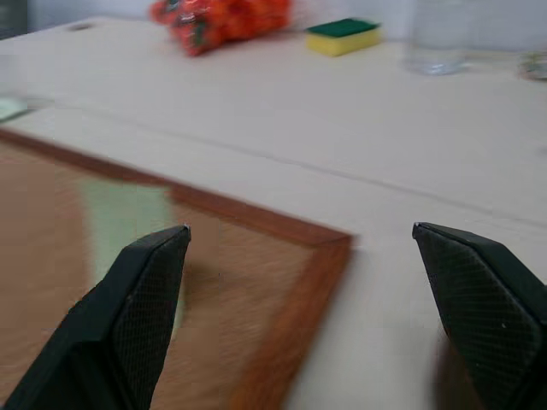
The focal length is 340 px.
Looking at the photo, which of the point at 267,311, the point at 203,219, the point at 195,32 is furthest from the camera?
the point at 195,32

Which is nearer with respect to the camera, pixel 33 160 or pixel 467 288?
pixel 467 288

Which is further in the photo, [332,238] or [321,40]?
[321,40]

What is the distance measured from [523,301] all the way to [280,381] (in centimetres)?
9.9

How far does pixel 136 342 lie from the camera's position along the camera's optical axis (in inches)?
2.51

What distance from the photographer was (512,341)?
0.062 meters

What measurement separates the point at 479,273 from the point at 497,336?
0.013 m

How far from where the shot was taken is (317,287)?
0.166 m

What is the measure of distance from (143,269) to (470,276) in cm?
7.1

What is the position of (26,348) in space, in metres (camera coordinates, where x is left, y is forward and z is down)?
(0.111, 0.153, 0.066)

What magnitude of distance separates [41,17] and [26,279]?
103.0 cm

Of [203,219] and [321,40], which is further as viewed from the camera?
[321,40]

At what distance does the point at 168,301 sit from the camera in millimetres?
83

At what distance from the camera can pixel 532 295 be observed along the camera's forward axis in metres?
0.062

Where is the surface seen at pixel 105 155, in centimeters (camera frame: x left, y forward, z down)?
(15.1, 30.9, -4.5)

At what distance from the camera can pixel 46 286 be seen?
0.179 metres

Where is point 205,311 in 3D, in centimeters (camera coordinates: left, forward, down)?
(3.1, 16.2, 5.1)

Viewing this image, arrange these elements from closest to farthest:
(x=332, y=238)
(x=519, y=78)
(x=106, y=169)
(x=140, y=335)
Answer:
1. (x=140, y=335)
2. (x=332, y=238)
3. (x=106, y=169)
4. (x=519, y=78)

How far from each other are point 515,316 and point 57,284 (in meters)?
0.200

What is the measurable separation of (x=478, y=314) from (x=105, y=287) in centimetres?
7.8

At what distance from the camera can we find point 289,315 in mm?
157

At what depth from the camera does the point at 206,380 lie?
13.6cm

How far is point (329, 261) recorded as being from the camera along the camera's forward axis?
179mm
